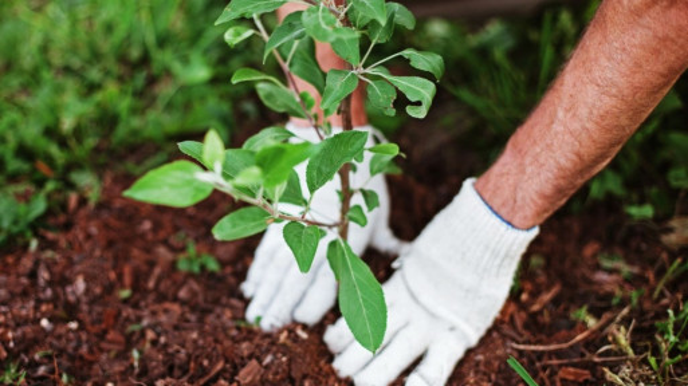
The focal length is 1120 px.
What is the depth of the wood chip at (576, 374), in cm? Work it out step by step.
Opposite edges: (558, 371), (591, 377)
True size ≈ 3.1 cm
Size in the image = sqrt((591 - 558)^2 + (377 - 371)^2) = 34 px
Distance = focal length * true size / size in the image = 1120 * 3.1 / 34 = 102.1 cm
